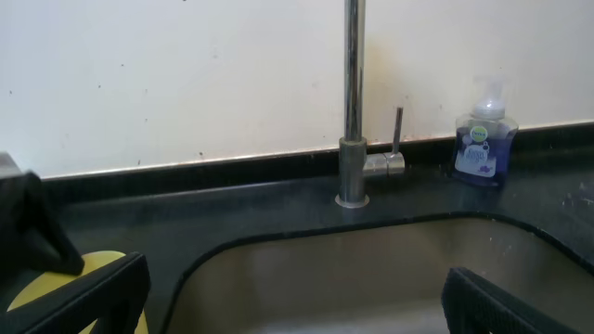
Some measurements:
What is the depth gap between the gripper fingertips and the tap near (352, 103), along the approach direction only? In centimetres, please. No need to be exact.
37 cm

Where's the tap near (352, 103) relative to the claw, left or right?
Right

